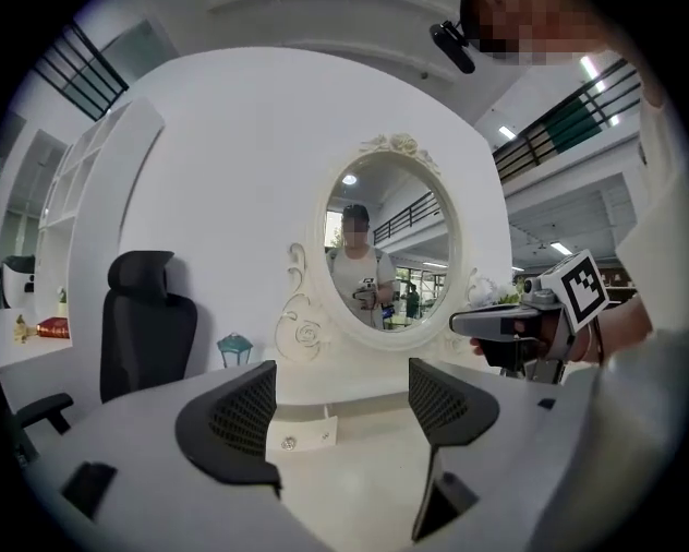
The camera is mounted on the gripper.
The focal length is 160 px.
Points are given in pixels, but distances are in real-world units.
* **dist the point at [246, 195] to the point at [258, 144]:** 21.8 cm
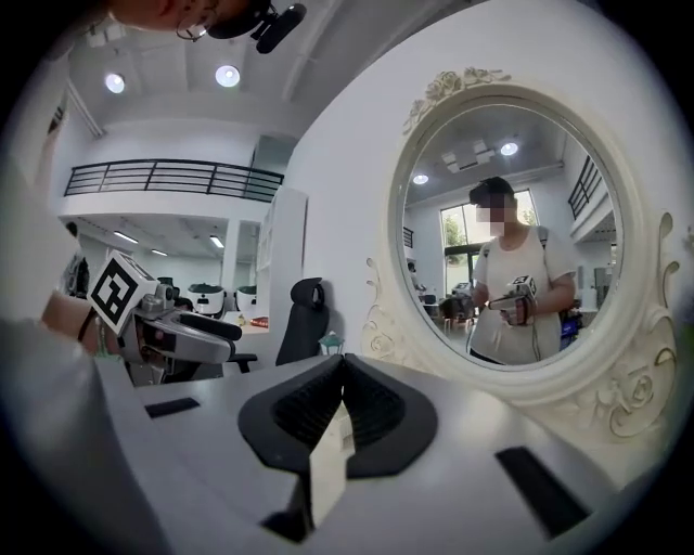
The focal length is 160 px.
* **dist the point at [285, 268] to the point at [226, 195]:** 318.6 cm
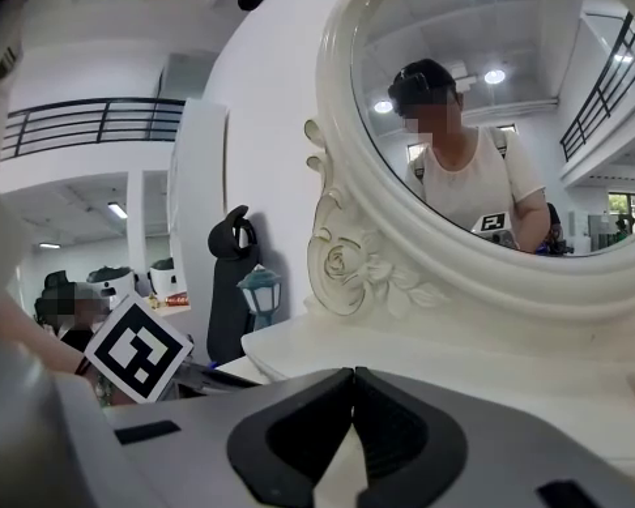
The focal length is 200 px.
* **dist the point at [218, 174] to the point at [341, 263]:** 113.6 cm
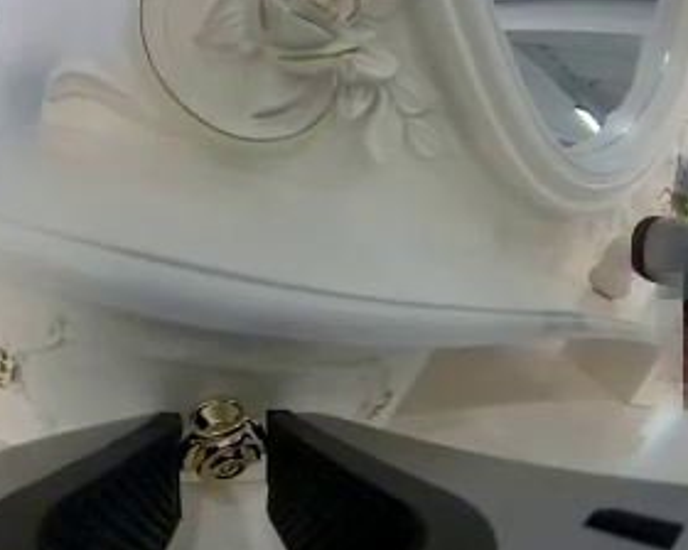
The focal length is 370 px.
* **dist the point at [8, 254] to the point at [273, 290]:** 5.6 cm
